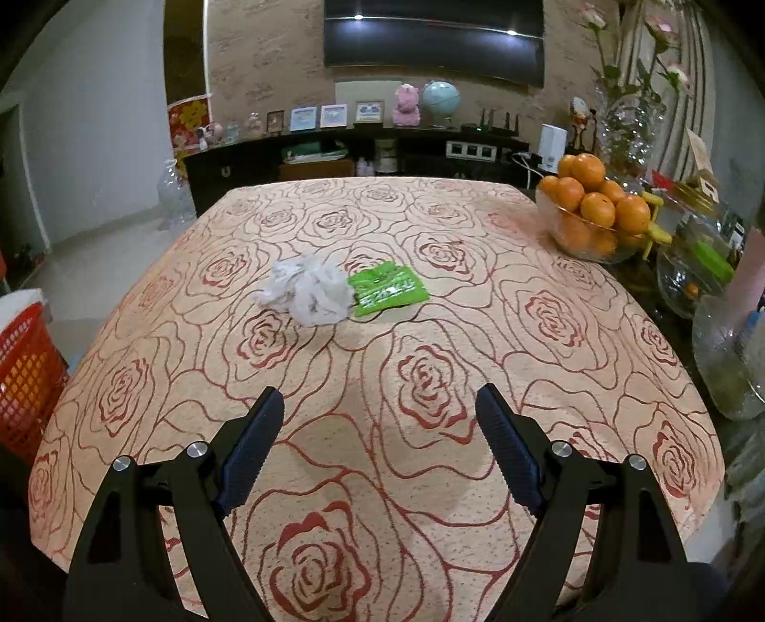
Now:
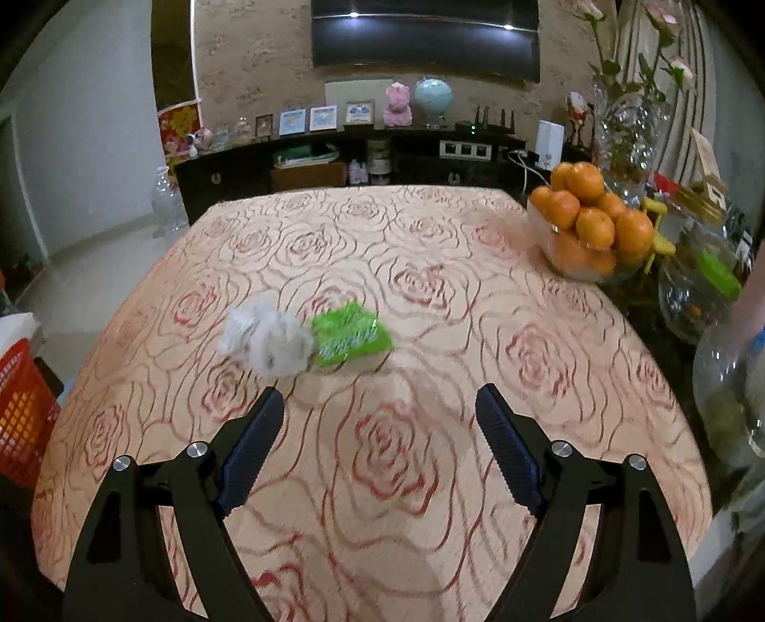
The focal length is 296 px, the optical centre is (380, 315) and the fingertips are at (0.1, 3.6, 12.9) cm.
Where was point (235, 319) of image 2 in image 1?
[280, 269]
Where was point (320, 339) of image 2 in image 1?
[359, 292]
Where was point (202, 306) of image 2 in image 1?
[232, 270]
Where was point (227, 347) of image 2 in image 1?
[270, 295]
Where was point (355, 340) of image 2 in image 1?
[393, 291]
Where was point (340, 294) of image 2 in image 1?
[370, 260]
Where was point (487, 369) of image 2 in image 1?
[510, 322]
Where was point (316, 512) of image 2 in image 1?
[365, 445]
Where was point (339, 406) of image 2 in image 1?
[380, 349]
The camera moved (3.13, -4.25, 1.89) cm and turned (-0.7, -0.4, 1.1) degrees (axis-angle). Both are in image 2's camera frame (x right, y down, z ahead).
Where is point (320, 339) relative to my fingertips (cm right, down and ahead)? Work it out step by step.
Match in image 1: (359, 292)
Lens distortion: small
Corrected for the turn = (359, 292) rotated by (0.7, 0.4, -1.1) degrees = (361, 289)
Disparity in y = 289 − 339 = -50 px
Pixels from centre = 289 − 315 = -26 px
Depth = (focal length × move down − pixels from centre × move ahead) ÷ disparity = (296 × (-4.25) − (-26) × 1.89) ÷ (-50) = (-1258 − (-49.14)) ÷ (-50) = -1208.86 ÷ (-50) = 24.2 cm
Right of the camera ≈ -5.0 cm
Down from the camera ≈ 2.1 cm
Offset = (right, down, depth) − fingertips = (-5.0, 2.1, 24.2) − (0.1, 3.6, 12.9) = (-5.1, -1.5, 11.3) cm
Between the fingers? no
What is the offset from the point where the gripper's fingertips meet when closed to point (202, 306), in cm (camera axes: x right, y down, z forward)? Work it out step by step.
Match in image 1: (232, 270)
Lens distortion: too large to triangulate
Estimated depth ≈ 28.9 cm
Right of the camera ≈ -20.0 cm
Down from the camera ≈ -0.9 cm
Offset = (right, down, depth) − fingertips = (-20.0, -0.9, 28.9) − (0.1, 3.6, 12.9) = (-20.1, -4.5, 16.0) cm
Between the fingers? no
